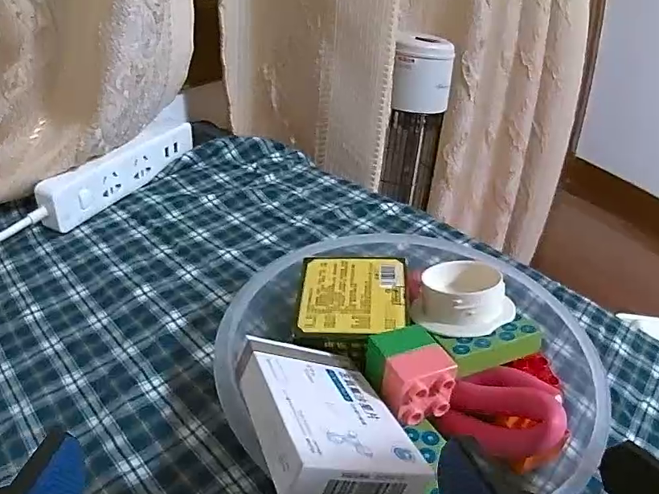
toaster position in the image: No toaster in this image.
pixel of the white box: (322, 439)
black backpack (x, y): Not in the image.
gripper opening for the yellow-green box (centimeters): 6.2
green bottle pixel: No green bottle in view.
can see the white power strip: Yes.
